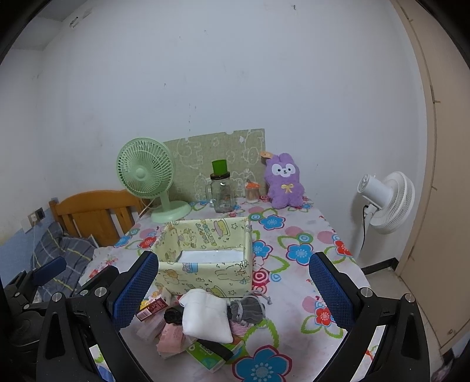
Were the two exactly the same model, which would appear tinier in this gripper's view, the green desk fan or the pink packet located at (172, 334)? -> the green desk fan
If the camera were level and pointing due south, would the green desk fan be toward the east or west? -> east
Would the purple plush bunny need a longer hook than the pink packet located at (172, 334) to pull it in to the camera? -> yes
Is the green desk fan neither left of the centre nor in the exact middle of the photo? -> no
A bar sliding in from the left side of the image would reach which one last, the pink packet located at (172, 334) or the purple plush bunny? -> the purple plush bunny
